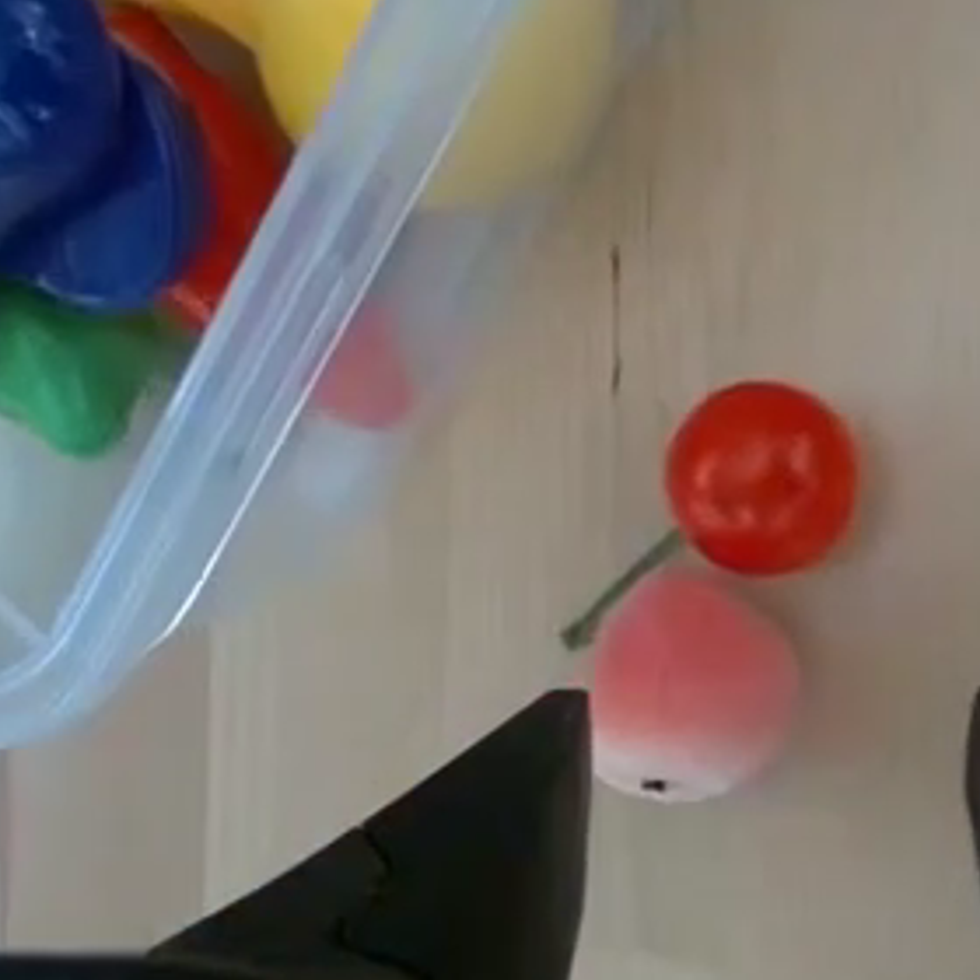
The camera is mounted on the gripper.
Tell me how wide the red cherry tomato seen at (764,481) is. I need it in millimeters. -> 25
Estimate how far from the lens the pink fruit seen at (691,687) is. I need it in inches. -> 5.6
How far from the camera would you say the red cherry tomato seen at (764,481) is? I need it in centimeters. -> 14.4
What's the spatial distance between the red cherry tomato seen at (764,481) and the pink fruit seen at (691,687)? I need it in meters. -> 0.028
